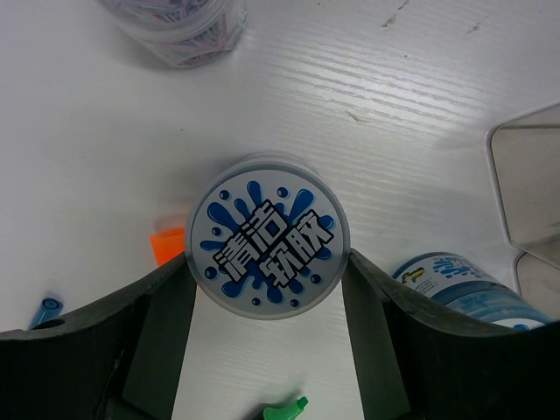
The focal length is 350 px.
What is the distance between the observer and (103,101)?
184 mm

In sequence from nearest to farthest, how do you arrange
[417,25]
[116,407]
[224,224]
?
[116,407]
[224,224]
[417,25]

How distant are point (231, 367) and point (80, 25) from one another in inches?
8.42

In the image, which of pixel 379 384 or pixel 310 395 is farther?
pixel 310 395

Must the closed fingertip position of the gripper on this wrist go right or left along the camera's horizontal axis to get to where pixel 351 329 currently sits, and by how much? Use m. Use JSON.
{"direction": "right", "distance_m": 0.031}

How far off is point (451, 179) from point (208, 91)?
0.146 metres

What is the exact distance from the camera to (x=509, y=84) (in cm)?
18.8

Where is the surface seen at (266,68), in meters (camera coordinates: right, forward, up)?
(-0.008, 0.183, 0.076)

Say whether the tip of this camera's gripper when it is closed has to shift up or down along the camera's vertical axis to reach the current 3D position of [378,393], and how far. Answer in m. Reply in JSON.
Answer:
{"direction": "down", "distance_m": 0.030}

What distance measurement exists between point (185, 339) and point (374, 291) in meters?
0.075

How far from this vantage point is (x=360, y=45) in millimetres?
181

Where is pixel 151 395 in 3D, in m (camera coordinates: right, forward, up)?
(-0.036, 0.095, -0.051)

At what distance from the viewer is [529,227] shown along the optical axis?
7.97 inches

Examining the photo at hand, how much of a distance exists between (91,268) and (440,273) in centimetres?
19.7

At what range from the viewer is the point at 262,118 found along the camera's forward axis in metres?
0.189

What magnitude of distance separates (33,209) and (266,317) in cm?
15.4

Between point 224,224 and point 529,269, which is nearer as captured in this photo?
point 224,224

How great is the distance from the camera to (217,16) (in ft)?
0.495

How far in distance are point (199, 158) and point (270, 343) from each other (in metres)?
0.123

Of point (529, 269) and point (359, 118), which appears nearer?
point (359, 118)

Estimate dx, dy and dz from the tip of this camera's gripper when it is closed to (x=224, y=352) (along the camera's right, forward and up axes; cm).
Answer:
(-3.1, 7.2, -7.0)

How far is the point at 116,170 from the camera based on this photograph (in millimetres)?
192

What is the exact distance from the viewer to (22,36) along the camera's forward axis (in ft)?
0.575

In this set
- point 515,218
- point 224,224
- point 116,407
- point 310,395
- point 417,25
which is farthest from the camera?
point 310,395

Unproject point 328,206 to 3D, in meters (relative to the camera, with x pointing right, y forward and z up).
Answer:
(0.018, 0.131, 0.003)

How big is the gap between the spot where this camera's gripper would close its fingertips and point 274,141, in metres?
0.072

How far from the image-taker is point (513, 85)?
0.188 metres
